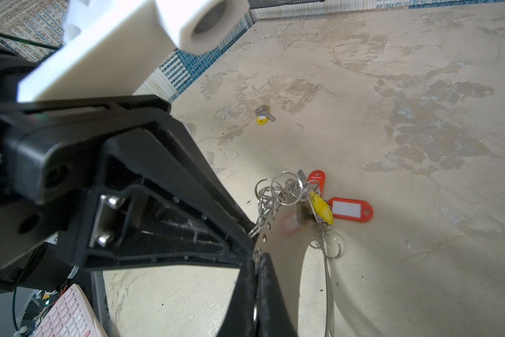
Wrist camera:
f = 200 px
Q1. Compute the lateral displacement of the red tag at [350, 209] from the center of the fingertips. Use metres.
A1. right: 0.110 metres

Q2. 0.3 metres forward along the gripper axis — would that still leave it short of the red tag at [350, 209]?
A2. no

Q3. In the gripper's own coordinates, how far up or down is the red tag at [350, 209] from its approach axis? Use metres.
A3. down: 0.072 metres

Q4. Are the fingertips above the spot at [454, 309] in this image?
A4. yes

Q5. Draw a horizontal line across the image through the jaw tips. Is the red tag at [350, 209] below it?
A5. no

